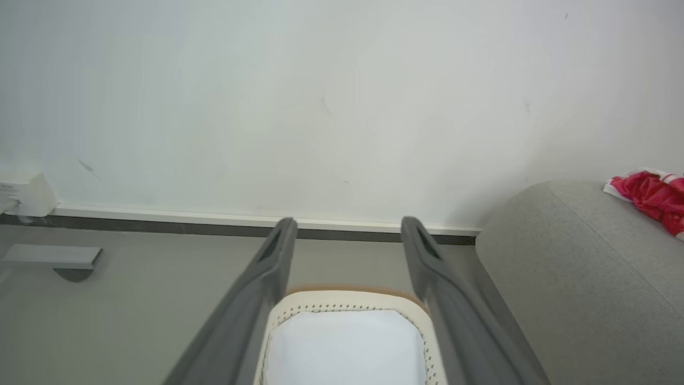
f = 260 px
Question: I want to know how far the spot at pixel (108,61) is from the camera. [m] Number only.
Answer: 0.418

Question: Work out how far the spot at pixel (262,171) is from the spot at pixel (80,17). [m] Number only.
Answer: 0.382

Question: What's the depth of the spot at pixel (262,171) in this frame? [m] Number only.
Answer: 0.591

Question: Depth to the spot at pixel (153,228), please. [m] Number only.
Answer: 0.650

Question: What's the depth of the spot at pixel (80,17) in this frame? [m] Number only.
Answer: 0.374

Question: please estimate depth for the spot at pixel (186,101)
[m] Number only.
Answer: 0.477

